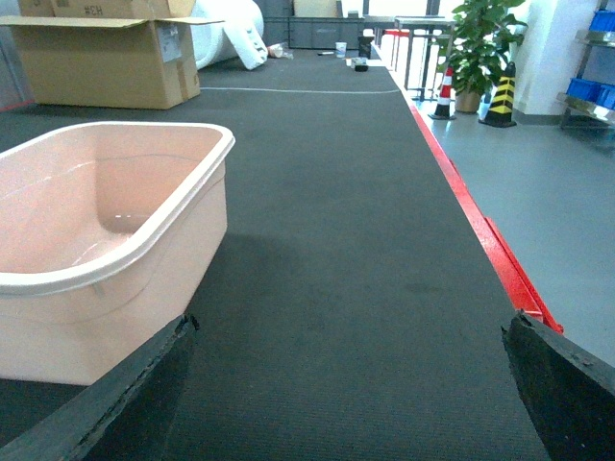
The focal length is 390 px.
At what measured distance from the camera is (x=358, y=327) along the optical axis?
0.401m

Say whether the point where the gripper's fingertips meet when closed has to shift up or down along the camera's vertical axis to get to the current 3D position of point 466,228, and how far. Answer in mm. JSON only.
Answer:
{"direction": "up", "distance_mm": 40}

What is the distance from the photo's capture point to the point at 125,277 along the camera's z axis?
10.62 inches

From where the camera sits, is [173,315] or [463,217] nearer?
[173,315]

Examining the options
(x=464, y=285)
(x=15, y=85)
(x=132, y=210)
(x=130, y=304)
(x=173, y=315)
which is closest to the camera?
(x=130, y=304)

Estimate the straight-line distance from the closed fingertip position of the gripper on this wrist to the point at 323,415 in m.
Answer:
0.250

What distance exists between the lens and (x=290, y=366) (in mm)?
360

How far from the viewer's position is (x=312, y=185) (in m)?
0.722

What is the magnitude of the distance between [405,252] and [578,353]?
1.484 ft

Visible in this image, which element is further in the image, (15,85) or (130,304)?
(15,85)

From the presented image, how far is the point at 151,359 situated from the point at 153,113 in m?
1.229

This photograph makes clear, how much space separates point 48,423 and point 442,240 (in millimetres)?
538

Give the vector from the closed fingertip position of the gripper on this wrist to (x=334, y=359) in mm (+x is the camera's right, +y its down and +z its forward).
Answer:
(11, 92, 265)

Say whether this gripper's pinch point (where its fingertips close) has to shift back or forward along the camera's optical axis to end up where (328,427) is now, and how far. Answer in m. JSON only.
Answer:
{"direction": "forward", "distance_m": 0.208}

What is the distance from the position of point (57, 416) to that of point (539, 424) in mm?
99

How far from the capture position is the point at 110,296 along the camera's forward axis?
0.265 meters

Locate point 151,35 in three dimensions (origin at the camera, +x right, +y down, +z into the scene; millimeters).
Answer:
(-462, -583, 1089)

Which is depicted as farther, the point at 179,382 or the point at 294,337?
the point at 294,337

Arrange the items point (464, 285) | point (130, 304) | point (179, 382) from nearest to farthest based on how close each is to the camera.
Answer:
point (179, 382) < point (130, 304) < point (464, 285)

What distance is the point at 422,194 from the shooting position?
0.691 metres

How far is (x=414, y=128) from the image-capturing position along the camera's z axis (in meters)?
1.050

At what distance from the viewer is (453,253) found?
524 mm

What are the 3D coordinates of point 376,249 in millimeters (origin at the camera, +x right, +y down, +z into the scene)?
(86, 14, 532)

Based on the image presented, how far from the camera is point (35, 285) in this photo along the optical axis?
8.89 inches

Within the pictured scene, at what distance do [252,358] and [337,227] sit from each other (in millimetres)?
272

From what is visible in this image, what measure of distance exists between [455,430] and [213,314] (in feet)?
0.845

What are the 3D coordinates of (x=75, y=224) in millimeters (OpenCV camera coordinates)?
(-311, -20, 500)
